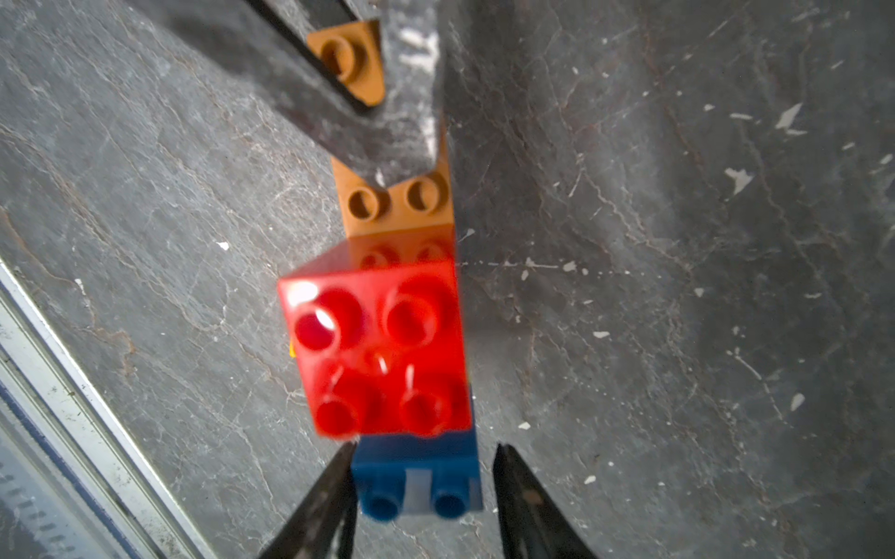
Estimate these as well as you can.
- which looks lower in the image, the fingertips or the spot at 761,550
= the spot at 761,550
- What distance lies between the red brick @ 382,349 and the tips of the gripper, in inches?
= 2.2
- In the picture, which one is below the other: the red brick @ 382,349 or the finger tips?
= the finger tips
